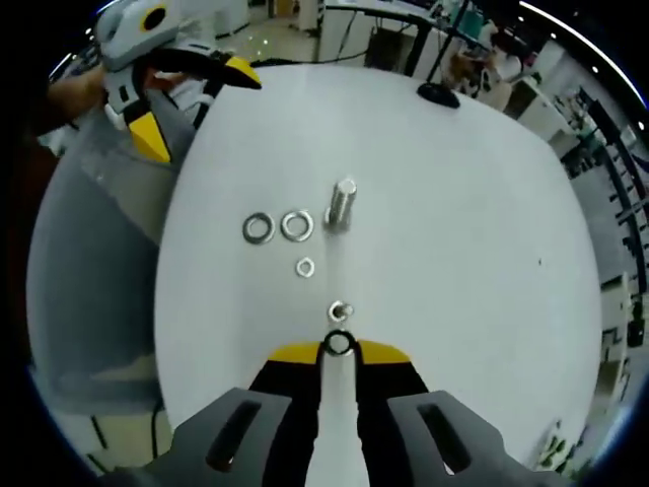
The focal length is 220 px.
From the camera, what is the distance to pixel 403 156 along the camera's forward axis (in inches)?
10.92

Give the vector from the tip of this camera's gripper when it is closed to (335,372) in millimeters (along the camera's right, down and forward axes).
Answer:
(-2, 59, 58)

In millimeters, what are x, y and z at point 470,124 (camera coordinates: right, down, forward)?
(306, -276, 348)

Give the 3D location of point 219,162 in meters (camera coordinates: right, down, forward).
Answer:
(-0.153, -0.115, 0.245)

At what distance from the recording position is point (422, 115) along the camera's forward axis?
0.325m

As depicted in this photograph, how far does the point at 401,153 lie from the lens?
0.915ft

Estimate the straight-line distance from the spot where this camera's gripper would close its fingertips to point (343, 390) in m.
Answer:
0.094

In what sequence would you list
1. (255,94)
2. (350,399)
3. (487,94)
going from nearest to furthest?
(350,399) < (255,94) < (487,94)

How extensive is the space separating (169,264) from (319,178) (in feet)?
0.685

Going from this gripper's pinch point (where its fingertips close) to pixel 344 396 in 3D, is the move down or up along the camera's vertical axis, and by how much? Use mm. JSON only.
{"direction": "down", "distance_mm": 84}

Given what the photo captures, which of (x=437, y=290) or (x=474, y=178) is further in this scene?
(x=474, y=178)

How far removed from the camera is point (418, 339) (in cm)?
20.0

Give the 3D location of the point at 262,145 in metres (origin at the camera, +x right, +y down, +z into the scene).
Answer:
(-0.097, -0.140, 0.259)

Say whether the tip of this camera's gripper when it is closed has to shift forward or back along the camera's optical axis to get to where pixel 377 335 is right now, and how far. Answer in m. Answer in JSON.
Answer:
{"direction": "forward", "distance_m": 0.073}

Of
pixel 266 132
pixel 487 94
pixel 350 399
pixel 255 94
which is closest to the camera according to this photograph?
pixel 350 399

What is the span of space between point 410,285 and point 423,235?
0.063 metres

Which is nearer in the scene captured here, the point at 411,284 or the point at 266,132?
the point at 411,284

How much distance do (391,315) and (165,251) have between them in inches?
10.57

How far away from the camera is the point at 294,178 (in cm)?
24.6

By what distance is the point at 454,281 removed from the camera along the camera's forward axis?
0.739ft

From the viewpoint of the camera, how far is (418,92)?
0.353 meters

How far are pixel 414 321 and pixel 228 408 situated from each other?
0.201 meters

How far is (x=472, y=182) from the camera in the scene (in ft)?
0.926

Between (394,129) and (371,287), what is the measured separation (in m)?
0.252

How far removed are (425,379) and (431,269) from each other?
126 millimetres

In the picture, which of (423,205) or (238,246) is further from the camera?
(423,205)

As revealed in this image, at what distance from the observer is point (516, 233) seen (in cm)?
26.4
